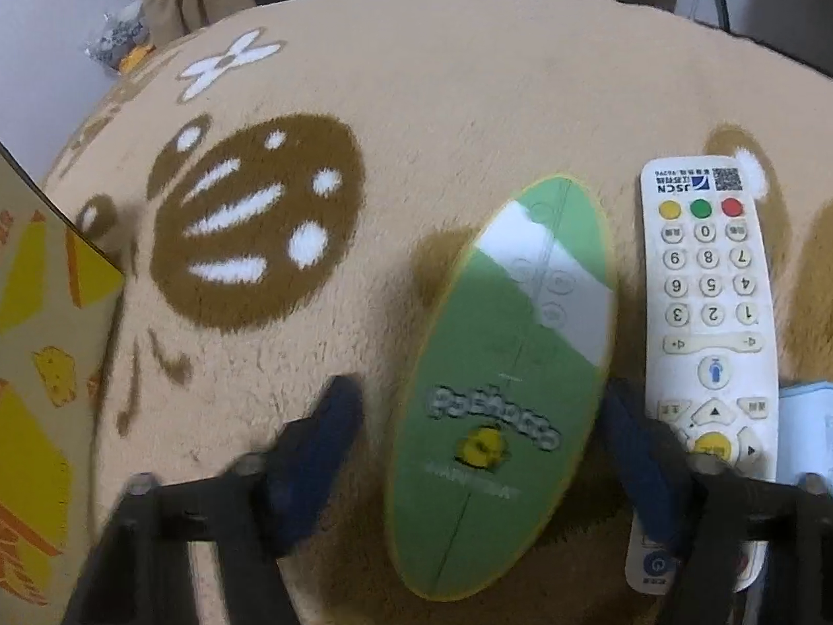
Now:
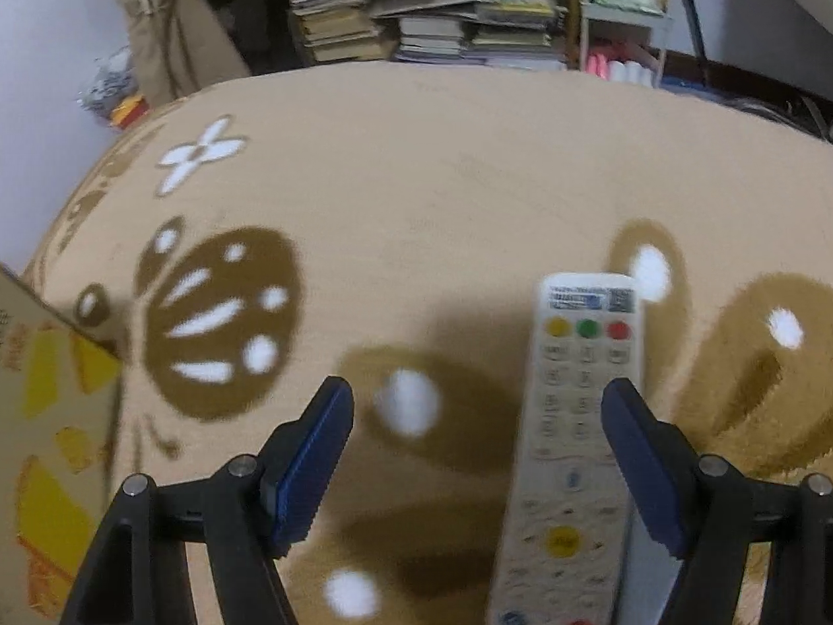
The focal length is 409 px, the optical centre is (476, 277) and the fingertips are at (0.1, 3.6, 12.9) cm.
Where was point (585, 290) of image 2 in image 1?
[690, 172]
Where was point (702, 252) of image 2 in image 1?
[790, 164]
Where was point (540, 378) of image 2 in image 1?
[658, 263]
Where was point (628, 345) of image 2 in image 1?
[745, 221]
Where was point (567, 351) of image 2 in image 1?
[683, 232]
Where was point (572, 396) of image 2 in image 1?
[698, 278]
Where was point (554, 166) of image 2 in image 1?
[632, 71]
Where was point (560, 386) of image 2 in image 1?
[682, 269]
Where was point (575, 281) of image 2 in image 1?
[679, 164]
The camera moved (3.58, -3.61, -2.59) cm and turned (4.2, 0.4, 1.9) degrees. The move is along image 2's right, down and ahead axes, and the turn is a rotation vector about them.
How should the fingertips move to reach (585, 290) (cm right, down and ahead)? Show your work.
Match in image 1: (690, 172)
Lens distortion: too large to triangulate
Estimated depth ≈ 15.6 cm
Right of the camera = (x - centre x) · depth / focal length = (585 - 476) · 15.6 / 409 = 4.2 cm
Down from the camera = (y - centre y) · depth / focal length = (290 - 277) · 15.6 / 409 = 0.5 cm
From the fingertips = (right, down, depth) - fingertips = (4.2, 0.5, 15.6) - (0.1, 3.6, 12.9) = (4.1, -3.1, 2.7) cm
Between the fingers? no
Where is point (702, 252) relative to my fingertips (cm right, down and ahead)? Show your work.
Match in image 1: (790, 164)
Lens distortion: too large to triangulate
Estimated depth ≈ 18.1 cm
Right of the camera ≈ 11.3 cm
Down from the camera ≈ -1.2 cm
From the fingertips = (right, down, depth) - fingertips = (11.3, -1.2, 18.1) - (0.1, 3.6, 12.9) = (11.2, -4.8, 5.2) cm
Between the fingers? no
